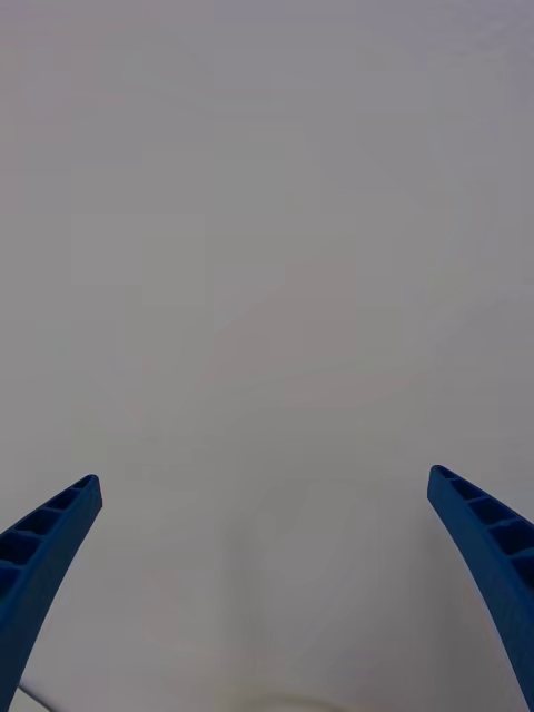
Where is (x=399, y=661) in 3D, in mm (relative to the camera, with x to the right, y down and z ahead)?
(71, 156, 223)

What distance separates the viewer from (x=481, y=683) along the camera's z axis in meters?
0.213

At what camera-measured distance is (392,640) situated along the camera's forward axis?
223 millimetres

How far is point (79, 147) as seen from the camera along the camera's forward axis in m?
0.298

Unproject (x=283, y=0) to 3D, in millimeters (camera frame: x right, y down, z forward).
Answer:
(13, -221, 265)

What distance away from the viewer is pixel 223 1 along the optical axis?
0.278 meters

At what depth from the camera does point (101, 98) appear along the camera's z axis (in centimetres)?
29.8

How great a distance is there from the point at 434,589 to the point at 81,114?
36.6 centimetres

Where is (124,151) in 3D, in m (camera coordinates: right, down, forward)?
(-0.091, -0.137, 0.287)

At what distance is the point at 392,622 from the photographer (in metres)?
0.222

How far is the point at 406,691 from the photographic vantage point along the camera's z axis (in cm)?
22.5

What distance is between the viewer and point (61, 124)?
305mm

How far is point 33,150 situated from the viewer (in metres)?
0.309
